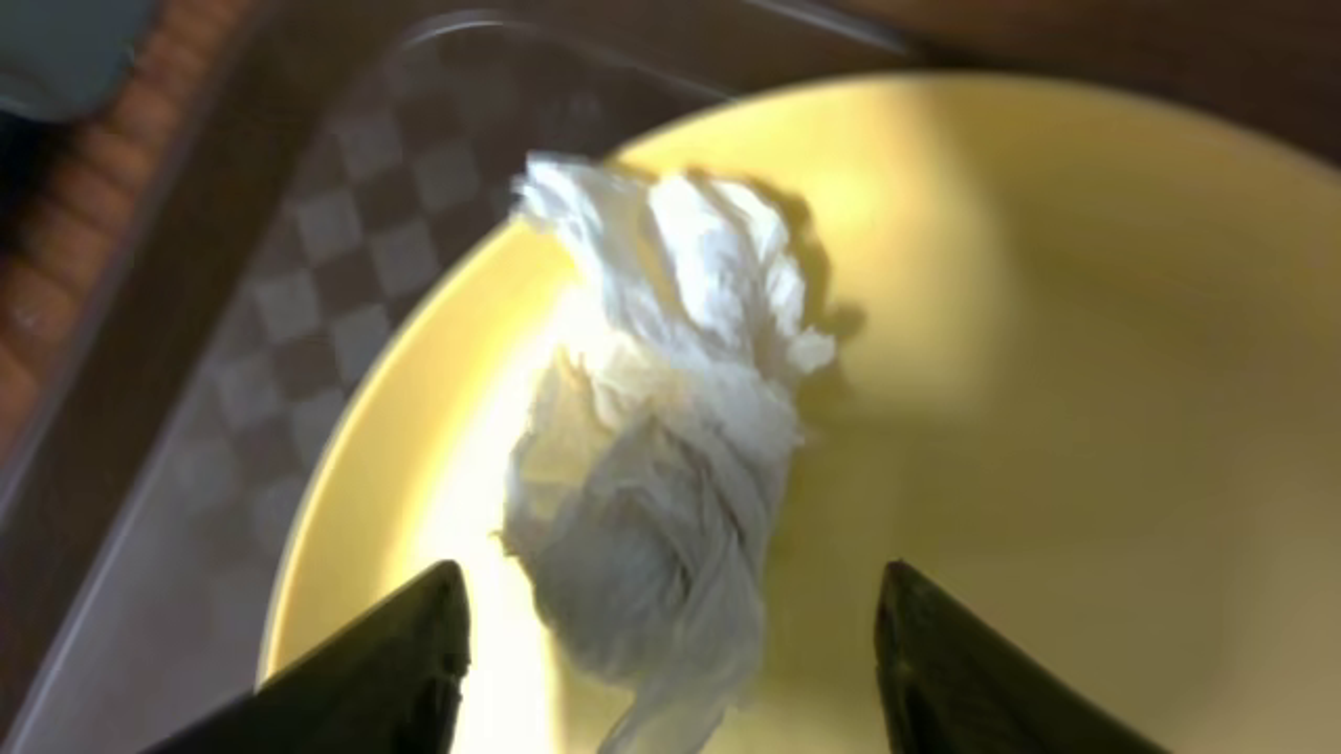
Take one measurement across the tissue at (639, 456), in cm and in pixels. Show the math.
True span ~ 3.9 cm
Edge pixels: (514, 451), (788, 464)
Span in pixels = sqrt((788 - 514)**2 + (464 - 451)**2) = 274 px
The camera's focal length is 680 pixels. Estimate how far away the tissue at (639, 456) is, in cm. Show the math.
Depth = focal length * true span / span in pixels = 680 * 3.9 / 274 = 9.7 cm
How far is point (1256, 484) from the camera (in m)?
0.105
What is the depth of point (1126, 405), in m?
0.108
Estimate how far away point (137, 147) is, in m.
0.140
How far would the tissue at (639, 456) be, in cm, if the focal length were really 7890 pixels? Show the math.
Depth = focal length * true span / span in pixels = 7890 * 3.9 / 274 = 112.3 cm
